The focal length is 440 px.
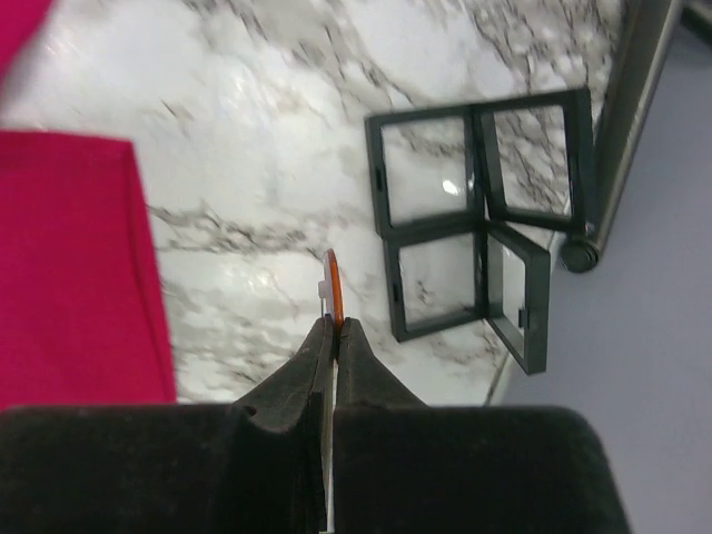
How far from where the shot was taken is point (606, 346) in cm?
29.7

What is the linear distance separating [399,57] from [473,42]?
0.150ft

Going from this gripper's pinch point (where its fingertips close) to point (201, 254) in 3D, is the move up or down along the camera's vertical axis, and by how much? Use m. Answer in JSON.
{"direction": "up", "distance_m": 0.028}

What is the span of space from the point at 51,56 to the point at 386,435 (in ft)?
0.757

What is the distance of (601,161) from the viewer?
0.957 ft

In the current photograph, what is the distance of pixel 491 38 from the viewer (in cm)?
24.7

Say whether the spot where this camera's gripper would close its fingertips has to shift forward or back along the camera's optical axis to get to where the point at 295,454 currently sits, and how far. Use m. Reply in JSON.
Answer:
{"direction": "back", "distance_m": 0.100}

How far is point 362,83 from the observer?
23.2 cm

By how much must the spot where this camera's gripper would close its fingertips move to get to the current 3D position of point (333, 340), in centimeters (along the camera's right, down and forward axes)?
(-0.1, 0.0, -3.0)

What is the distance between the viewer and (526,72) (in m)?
0.260

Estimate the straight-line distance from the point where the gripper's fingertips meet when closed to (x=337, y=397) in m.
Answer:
0.068

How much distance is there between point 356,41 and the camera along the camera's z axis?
0.225m

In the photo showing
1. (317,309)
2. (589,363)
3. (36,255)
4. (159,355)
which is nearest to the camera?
(36,255)

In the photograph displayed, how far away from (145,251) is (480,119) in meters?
0.192

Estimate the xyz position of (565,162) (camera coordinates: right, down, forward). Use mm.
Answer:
(137, -72, 289)

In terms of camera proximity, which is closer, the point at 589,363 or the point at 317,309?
the point at 317,309

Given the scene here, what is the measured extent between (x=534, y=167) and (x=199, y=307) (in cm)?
22.4

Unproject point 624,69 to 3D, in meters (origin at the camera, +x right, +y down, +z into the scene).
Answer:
(0.166, -0.126, 0.269)

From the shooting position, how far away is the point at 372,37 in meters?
0.226

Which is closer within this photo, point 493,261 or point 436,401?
point 493,261

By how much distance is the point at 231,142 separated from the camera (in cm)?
22.0

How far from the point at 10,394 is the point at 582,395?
34.9 centimetres

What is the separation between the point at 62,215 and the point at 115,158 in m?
0.036

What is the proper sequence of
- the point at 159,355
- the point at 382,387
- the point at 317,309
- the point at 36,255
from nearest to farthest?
the point at 382,387 < the point at 36,255 < the point at 159,355 < the point at 317,309

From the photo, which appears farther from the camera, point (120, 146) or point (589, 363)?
point (589, 363)

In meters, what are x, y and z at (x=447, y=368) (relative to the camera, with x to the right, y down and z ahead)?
(0.063, 0.070, 0.310)

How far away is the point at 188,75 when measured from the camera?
8.08 inches
